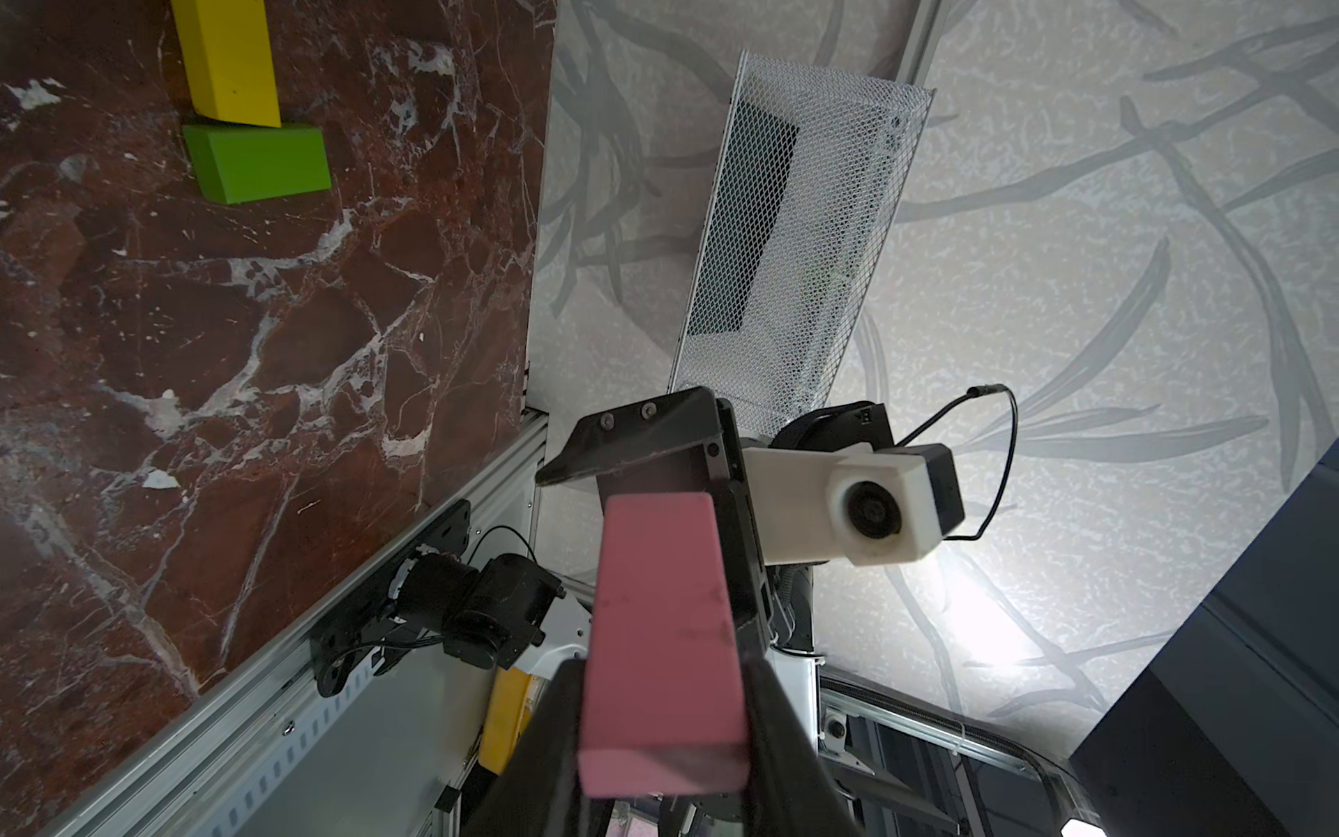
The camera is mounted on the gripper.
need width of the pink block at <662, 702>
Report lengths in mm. 28 mm.
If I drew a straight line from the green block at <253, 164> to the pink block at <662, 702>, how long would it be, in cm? 30.2 cm.
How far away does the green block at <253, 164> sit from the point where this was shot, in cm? 23.3 cm.
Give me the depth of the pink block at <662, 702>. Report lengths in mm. 83 mm.
